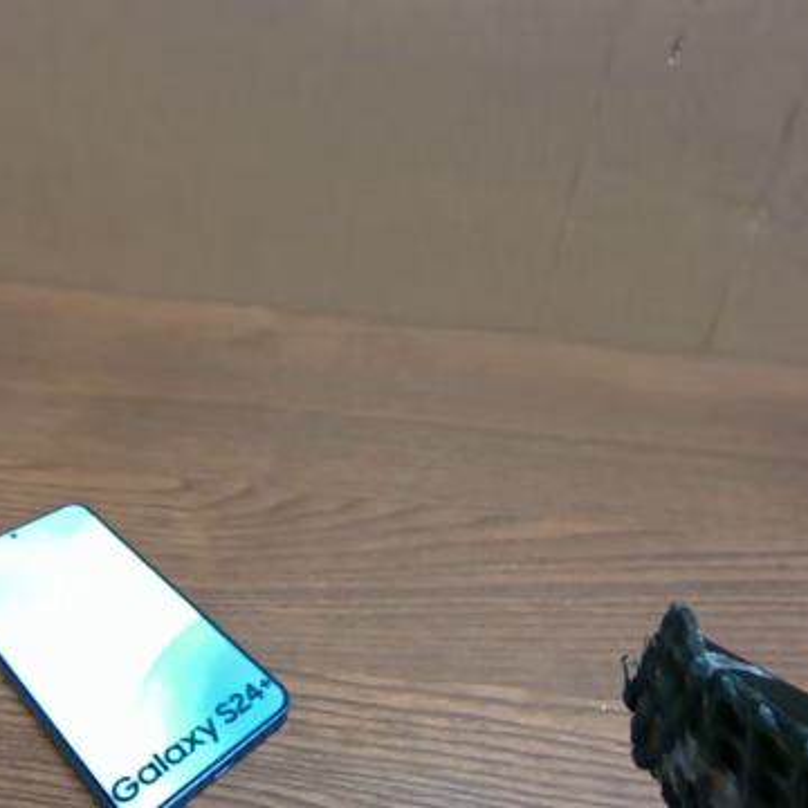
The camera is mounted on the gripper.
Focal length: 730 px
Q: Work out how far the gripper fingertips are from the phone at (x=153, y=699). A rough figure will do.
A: 20 cm.
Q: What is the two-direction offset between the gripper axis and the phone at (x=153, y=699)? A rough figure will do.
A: Left by 6 cm, down by 14 cm.
